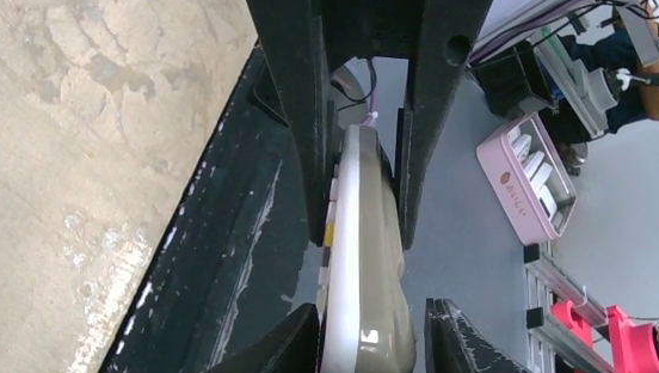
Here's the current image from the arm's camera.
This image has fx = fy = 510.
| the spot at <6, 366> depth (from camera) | 288 mm |
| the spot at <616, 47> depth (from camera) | 1427 mm |
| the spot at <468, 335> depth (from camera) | 110 mm |
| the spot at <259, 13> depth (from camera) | 141 mm |
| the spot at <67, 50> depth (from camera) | 384 mm |
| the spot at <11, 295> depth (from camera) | 302 mm |
